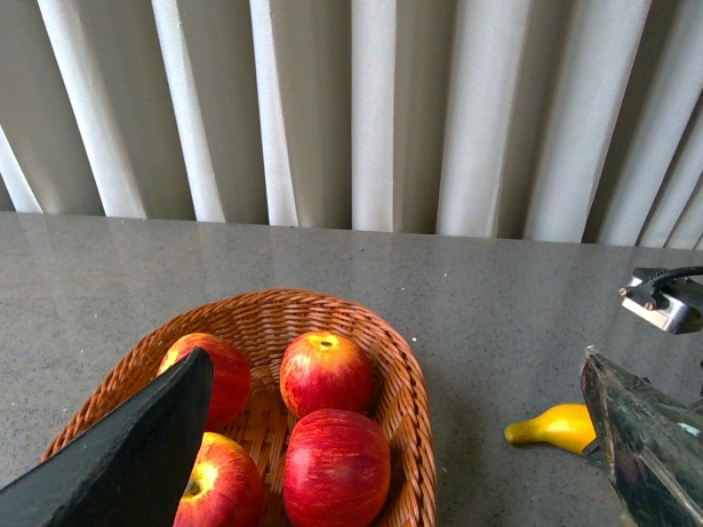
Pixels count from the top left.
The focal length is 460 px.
Q1. Depth reading at the spot at 668,353, in meters? Digits only.
A1. 0.47

Q2. Depth estimate for the spot at 441,468, please. Answer in meters. Digits only.
A2. 0.35

Q3. Not the pixel distance, the real one: how far is the spot at 633,230 from the spot at 668,353, in meters? Digits only.
A3. 0.25

Q4. How far off is the spot at 255,64 from whoever took this picture, in meters? Digits only.
A4. 0.62

Q5. Depth reading at the spot at 375,430, in meters? Digits only.
A5. 0.28

Q6. Estimate depth: the spot at 377,178. Answer in meters. Digits only.
A6. 0.65

